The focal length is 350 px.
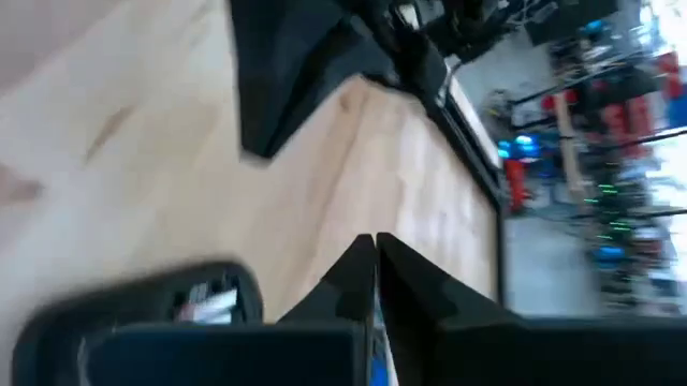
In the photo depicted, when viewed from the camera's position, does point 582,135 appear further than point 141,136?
Yes

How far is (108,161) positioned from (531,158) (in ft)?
12.708

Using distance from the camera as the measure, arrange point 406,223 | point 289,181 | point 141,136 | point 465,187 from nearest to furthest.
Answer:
1. point 141,136
2. point 289,181
3. point 406,223
4. point 465,187

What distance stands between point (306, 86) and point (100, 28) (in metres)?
0.138

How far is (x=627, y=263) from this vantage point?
10.150 feet

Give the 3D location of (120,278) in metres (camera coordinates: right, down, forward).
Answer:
(-0.117, 0.045, 0.183)

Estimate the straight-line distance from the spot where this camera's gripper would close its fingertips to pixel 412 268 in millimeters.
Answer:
31

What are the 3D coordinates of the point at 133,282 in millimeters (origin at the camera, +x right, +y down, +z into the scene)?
(-113, 48, 187)

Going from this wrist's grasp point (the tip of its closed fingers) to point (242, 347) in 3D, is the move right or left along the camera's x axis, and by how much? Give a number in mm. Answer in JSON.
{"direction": "left", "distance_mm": 20}

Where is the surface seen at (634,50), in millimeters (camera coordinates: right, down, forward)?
(2764, -1344, 3242)

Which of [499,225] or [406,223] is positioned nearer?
[406,223]

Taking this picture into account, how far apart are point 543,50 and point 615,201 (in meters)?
1.872

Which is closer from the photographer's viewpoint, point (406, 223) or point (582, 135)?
point (406, 223)

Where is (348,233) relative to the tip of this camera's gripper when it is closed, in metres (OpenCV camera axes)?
(-0.004, 0.020, 0.229)

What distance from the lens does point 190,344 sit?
0.110 feet

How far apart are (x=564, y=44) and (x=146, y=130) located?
465.2 centimetres

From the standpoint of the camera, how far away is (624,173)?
3.148m

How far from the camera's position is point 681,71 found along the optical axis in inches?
117.89

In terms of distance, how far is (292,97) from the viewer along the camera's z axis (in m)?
0.159

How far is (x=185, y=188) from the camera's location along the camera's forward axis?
221 millimetres

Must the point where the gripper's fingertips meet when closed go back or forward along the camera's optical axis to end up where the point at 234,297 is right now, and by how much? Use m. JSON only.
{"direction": "forward", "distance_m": 0.111}

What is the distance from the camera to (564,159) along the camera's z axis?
340.0 centimetres

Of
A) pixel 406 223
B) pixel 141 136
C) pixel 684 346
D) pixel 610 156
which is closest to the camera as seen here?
pixel 684 346

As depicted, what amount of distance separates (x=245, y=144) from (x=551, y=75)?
4.529 m

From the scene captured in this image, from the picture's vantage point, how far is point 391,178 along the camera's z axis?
0.418m

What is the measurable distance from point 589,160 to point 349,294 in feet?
13.238

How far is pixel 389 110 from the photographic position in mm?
442
